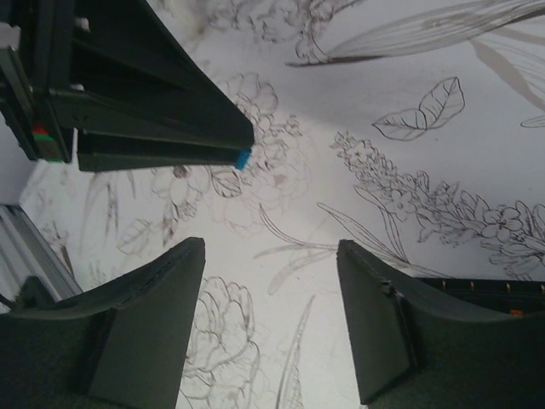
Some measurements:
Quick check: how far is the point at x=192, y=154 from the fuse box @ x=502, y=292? I'd say 182 millimeters.
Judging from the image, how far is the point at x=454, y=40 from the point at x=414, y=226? My estimate is 145 millimeters.
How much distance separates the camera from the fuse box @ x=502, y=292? 181 millimeters from the camera.
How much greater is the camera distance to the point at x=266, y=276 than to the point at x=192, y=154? 114 millimeters farther.
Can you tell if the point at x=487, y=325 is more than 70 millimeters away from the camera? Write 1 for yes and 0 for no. 0
